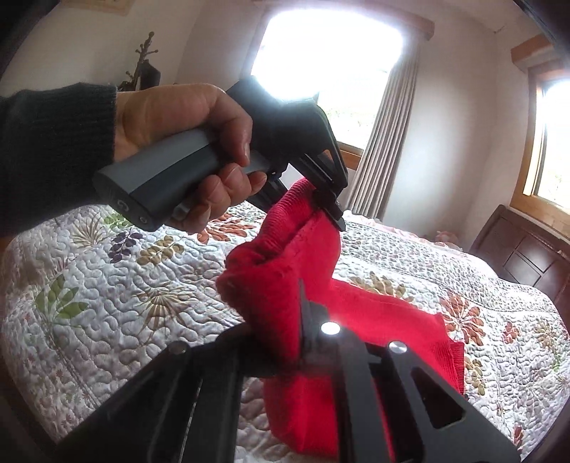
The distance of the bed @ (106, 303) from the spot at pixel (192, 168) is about 10.9 inches.
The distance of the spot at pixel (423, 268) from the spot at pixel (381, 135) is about 62.4 inches.
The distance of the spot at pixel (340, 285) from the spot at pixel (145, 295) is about 12.5 inches.
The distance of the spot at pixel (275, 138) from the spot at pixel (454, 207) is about 92.0 inches.
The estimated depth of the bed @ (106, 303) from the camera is 8.8 inches.
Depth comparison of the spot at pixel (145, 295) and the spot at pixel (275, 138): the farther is the spot at pixel (145, 295).
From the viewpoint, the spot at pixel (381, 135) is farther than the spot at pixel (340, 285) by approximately 49.6 inches.
